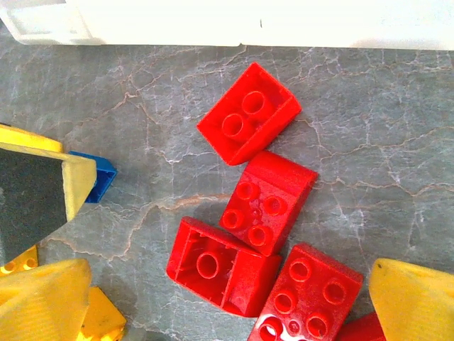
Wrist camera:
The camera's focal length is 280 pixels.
If I poke the blue lego near x=106, y=172 on its left side, will it slide toward the centre of the photo? Answer: yes
Suppose wrapping paper unrolled sideways across the frame reached the red lego near x=256, y=109 first and the blue lego near x=106, y=172 second. Which edge, left or right, did it start at? Answer: right
